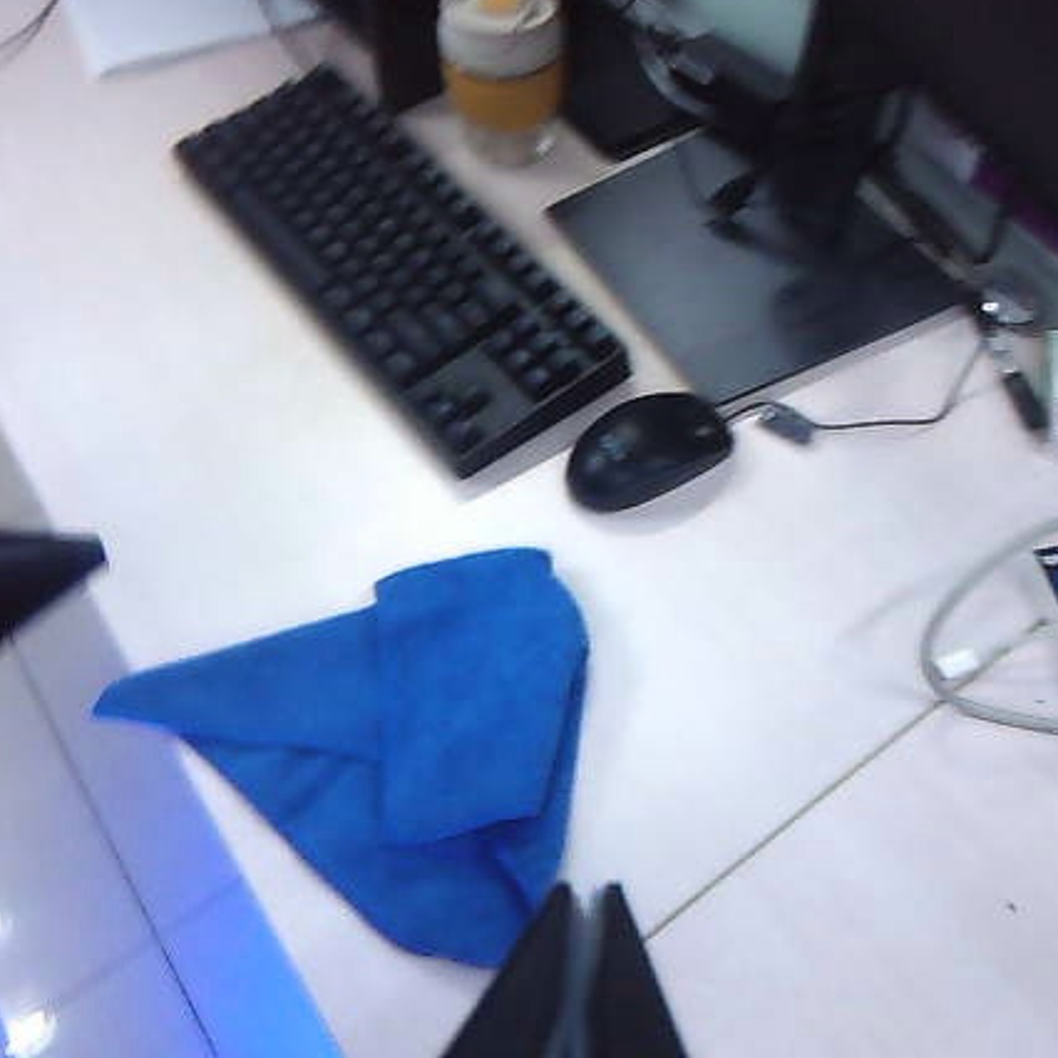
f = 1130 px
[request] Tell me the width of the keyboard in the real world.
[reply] The keyboard: about 13.5 cm.
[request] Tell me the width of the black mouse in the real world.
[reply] The black mouse: about 6.1 cm.
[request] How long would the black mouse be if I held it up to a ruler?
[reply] Roughly 10.7 cm.
